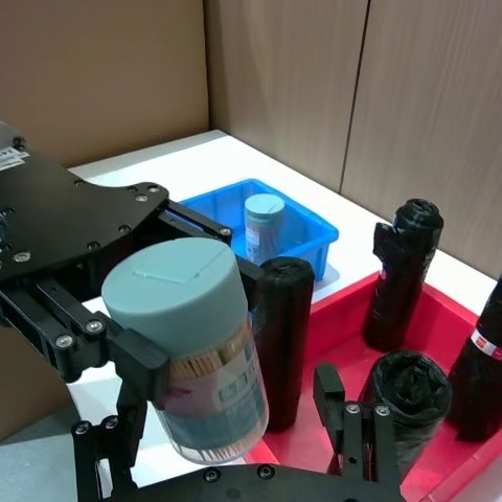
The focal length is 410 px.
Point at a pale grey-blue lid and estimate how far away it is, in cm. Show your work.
Position in the image: (175, 292)
Endpoints: (110, 315), (241, 281)
Size in the image = √((241 - 110)² + (315 - 281)²) = 135 px
Real size ≈ 4.4 cm
Depth = focal length · real size / size in the image = 410 · 4.4 / 135 = 13.4 cm
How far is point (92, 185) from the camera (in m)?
0.19
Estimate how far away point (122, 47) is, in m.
0.76
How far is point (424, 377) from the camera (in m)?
0.22
